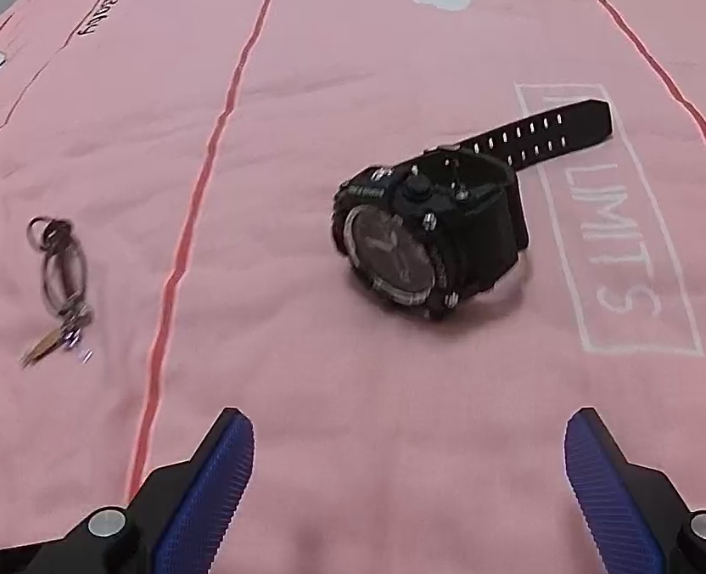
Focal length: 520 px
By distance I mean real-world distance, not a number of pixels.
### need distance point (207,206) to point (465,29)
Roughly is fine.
Best guess: 188 millimeters.

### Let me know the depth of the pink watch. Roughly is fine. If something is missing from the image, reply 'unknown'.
unknown

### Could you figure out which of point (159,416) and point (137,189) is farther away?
My answer is point (137,189).

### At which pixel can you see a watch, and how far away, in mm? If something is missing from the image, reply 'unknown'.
(431,227), 150 millimeters

